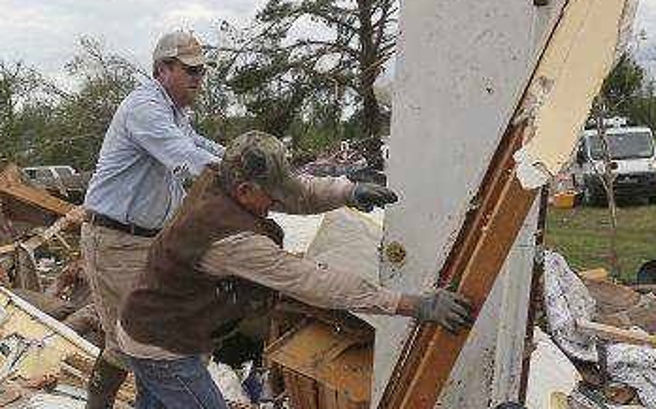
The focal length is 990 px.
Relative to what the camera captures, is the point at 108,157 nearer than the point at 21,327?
Yes

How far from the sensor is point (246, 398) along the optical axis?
17.9ft

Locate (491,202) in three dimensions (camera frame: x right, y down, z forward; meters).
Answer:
(0.52, 0.00, 3.24)

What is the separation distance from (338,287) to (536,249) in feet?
3.92

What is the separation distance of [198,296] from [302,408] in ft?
6.71

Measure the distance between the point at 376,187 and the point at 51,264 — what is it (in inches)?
239

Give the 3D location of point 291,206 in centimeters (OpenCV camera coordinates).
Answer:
(-13, 1, 337)

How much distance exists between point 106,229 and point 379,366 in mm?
1293

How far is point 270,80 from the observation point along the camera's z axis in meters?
13.8

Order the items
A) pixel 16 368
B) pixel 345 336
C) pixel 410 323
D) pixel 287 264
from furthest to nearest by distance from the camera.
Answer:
pixel 16 368 → pixel 345 336 → pixel 410 323 → pixel 287 264

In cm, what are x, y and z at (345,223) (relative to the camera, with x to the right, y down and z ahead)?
(8, 9, 482)

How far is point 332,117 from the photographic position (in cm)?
1433

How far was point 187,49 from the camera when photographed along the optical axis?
401 centimetres

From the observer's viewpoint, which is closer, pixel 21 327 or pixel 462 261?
pixel 462 261

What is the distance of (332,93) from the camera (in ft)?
43.9

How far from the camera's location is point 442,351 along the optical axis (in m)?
3.23

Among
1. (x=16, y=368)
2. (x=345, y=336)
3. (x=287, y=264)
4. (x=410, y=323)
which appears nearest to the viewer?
(x=287, y=264)

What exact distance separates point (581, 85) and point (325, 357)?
228 centimetres

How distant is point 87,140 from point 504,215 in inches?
489

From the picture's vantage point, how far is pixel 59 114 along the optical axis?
14812mm

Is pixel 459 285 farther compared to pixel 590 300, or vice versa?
pixel 590 300

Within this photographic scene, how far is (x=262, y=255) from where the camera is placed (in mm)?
2998

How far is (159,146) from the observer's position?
394cm
